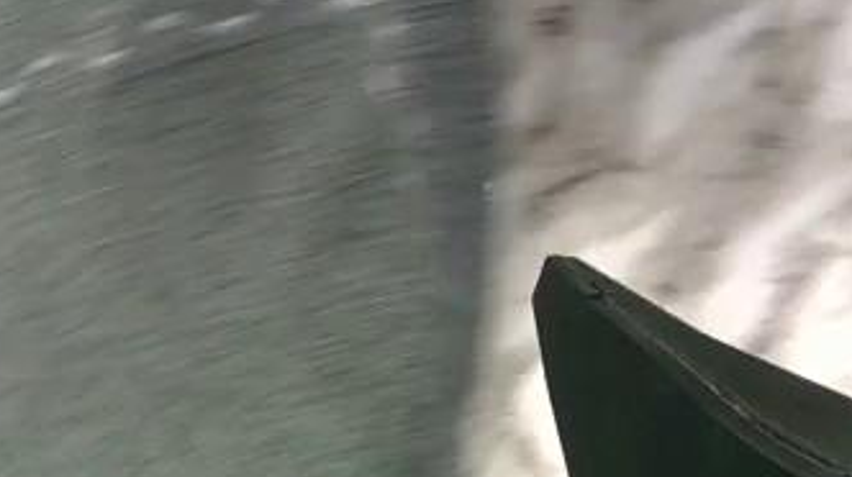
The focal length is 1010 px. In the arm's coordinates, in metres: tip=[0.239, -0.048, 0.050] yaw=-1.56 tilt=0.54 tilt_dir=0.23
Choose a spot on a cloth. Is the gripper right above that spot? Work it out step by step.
Cloth: pixel (198, 129)
Spot straight below the gripper: (286, 193)
Offset right in the image ≈ -0.016 m
Offset up in the image ≈ 0.012 m
Image right, in the arm's axes = (cos(yaw), sin(yaw)) = (cos(-1.56), sin(-1.56)) = (0.011, -1.000)
Image up, in the arm's axes = (-sin(yaw), cos(yaw)) = (1.000, 0.011)
Move = offset right * image right + offset up * image up = -0.016 * (0.011, -1.000) + 0.012 * (1.000, 0.011) = (0.012, 0.016) m
Goal = tip + move = (0.239, -0.048) + (0.012, 0.016) = (0.251, -0.032) m
Distance to move = sqrt(0.012^2 + 0.016^2) = 0.02000 m
Lined up (within 0.02 m)? 0.02000 >= 0.02, so no
